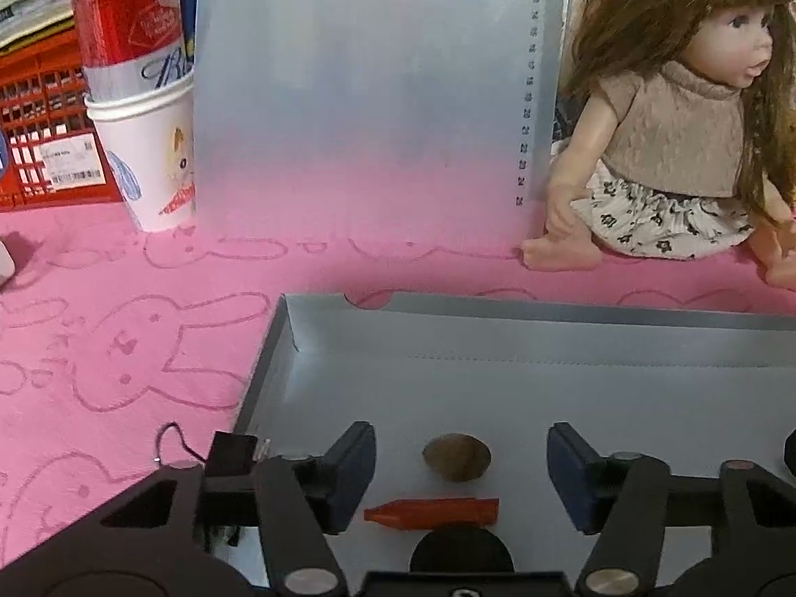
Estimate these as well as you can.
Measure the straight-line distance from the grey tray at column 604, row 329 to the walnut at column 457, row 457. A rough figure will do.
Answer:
4 in
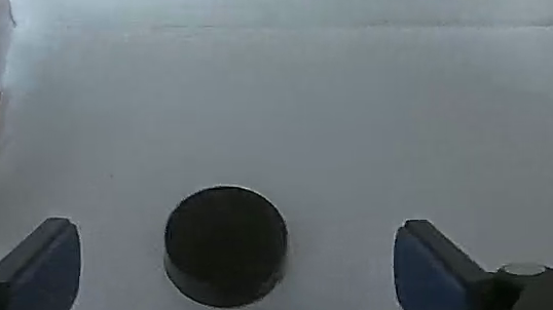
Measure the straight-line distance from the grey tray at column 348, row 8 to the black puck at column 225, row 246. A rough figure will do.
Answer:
4 in
